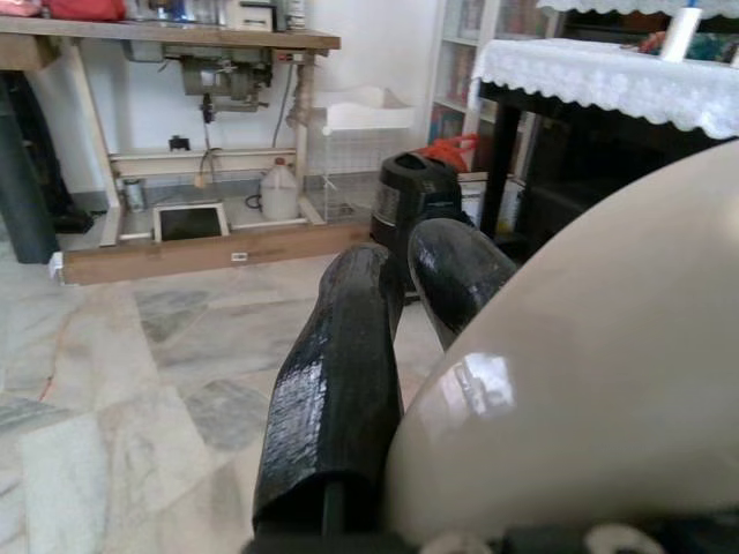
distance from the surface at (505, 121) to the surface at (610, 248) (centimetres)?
139.5 centimetres.
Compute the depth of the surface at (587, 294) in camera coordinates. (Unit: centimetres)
6.1 centimetres.
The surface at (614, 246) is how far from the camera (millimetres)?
62 millimetres.
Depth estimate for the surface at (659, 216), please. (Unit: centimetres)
6.1 centimetres.
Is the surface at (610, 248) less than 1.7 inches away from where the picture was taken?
No.
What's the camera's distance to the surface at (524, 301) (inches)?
2.7 inches.
